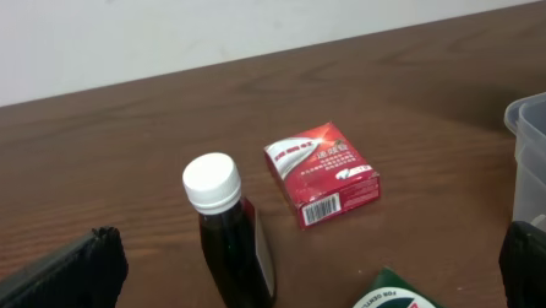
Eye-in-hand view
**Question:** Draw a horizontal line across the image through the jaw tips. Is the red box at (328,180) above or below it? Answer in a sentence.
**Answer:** In the image, the red box at (328,180) is above the jaw tips.

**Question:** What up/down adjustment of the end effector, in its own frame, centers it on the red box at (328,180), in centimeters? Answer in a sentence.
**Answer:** The up/down offset of the red box at (328,180) from the tool axis, in gripper coordinates, is 12.0 cm down.

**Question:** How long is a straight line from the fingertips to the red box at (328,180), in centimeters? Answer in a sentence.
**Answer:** From the end effector fingertips to the red box it is 22.0 cm.

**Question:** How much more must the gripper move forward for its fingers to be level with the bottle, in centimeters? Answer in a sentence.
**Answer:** The forward offset of the bottle from the gripper's fingertips along the tool axis is 9.9 cm.

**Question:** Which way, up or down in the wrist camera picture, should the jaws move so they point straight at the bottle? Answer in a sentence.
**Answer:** For the jaws to point directly at the bottle, the camera frame direction is down.

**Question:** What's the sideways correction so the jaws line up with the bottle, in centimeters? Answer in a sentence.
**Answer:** Relative to the jaws, the side-to-side position of the bottle is 3.9 cm to the left.

